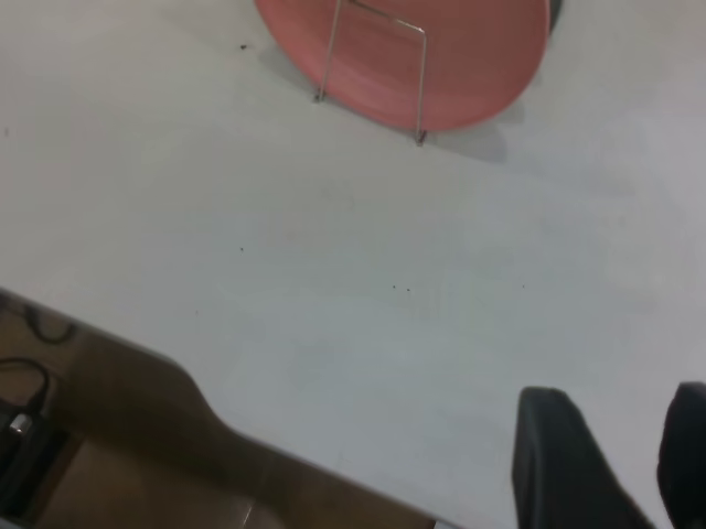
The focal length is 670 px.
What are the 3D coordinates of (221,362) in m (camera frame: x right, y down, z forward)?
(-0.079, 0.058, 0.420)

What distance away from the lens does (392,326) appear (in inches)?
17.10

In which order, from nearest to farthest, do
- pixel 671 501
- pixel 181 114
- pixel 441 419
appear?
pixel 671 501
pixel 441 419
pixel 181 114

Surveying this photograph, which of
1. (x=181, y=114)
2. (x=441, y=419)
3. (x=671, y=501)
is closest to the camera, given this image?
(x=671, y=501)

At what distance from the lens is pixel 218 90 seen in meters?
0.501

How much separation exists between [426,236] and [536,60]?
131mm

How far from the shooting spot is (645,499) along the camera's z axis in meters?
0.399

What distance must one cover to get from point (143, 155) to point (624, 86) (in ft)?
1.192

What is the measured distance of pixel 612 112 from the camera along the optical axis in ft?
1.668

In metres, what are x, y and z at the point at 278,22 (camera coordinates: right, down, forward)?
(-0.049, -0.177, 0.481)

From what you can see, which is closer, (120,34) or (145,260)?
(145,260)

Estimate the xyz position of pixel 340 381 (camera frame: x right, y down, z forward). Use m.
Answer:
(-0.004, 0.070, 0.418)

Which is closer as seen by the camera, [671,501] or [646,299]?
[671,501]

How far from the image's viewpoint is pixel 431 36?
0.455 meters

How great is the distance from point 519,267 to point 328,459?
0.180 m

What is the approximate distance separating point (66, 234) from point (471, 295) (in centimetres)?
27.2

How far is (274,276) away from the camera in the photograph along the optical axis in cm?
44.5

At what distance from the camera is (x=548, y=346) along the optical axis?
434mm

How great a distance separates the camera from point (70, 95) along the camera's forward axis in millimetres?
494

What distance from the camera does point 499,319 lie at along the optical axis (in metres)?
0.440

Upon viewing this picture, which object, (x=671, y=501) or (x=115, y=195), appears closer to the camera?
(x=671, y=501)

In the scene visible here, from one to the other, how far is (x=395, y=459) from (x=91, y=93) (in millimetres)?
338

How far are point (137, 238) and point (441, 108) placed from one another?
0.229m
